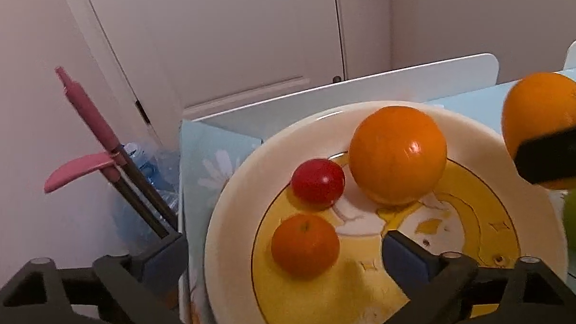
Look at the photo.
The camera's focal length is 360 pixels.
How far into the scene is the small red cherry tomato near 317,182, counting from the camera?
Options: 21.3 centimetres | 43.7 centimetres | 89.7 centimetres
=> 21.3 centimetres
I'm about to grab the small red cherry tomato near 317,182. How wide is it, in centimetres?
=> 3.2 centimetres
